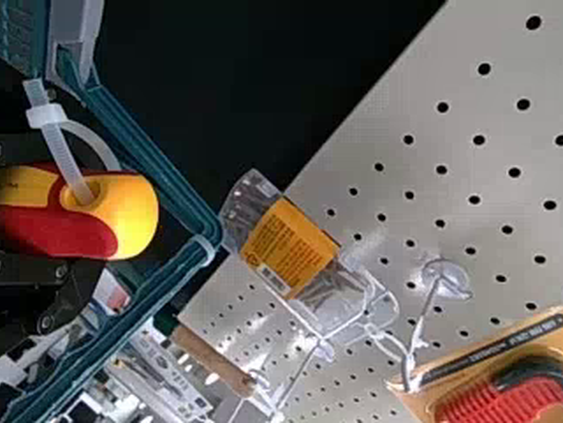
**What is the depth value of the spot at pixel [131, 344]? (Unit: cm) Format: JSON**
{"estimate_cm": 42.5}

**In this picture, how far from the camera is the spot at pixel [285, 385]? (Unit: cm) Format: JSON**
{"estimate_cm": 47.3}

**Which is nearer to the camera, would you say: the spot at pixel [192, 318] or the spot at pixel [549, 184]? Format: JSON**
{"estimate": "spot at pixel [549, 184]"}

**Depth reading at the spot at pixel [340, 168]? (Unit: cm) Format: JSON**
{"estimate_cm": 28.1}

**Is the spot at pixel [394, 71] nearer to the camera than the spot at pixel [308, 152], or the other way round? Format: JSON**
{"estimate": "spot at pixel [394, 71]"}

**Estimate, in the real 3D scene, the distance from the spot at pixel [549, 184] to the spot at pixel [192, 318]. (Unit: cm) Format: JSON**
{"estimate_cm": 41.6}

